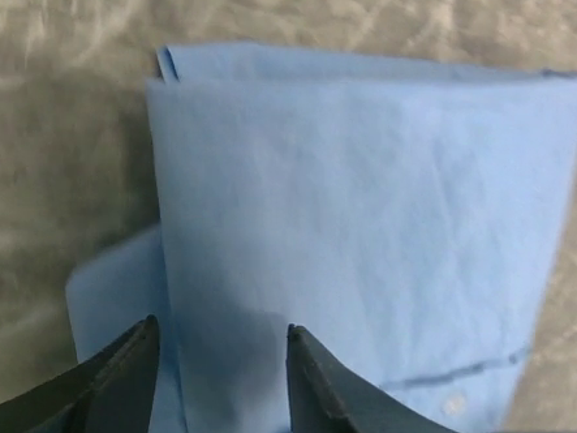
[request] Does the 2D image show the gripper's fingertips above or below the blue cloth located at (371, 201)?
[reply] below
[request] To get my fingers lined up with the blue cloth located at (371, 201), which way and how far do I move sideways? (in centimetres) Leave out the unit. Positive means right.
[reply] 4.9
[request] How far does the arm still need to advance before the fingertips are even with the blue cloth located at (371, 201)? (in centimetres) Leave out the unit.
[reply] 4.8
